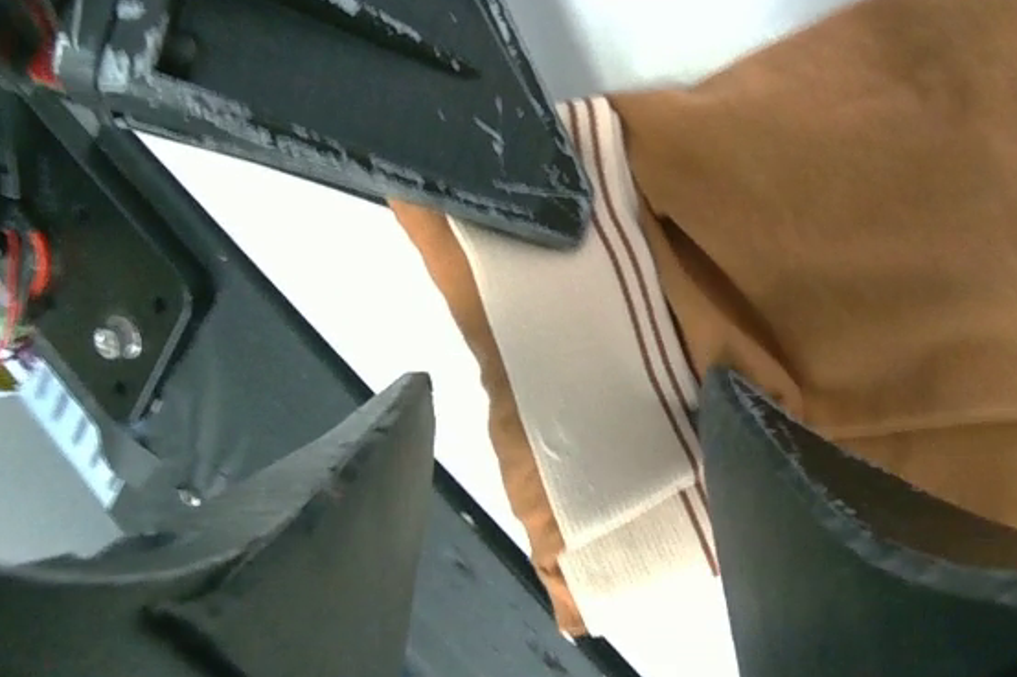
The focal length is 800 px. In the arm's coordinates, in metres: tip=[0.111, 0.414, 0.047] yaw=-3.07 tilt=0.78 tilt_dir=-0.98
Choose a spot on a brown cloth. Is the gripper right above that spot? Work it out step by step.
Brown cloth: pixel (999, 225)
Going straight down, the gripper lands at: (570, 372)
Gap right in the picture ≈ 0.069 m
Gap up in the picture ≈ 0.030 m
Picture right, in the arm's axes = (cos(yaw), sin(yaw)) = (cos(-3.07), sin(-3.07)) = (-0.997, -0.072)
Picture up, in the arm's axes = (-sin(yaw), cos(yaw)) = (0.072, -0.997)
Move = gap right × picture right + gap up × picture up = 0.069 × (-0.997, -0.072) + 0.030 × (0.072, -0.997) = (-0.067, -0.035) m
New position = tip + move = (0.111, 0.414) + (-0.067, -0.035) = (0.044, 0.379) m
Length of the move = √((-0.067)² + (-0.035)²) = 0.076 m
Lined up (within 0.02 m)? 0.076 ≥ 0.02, so no
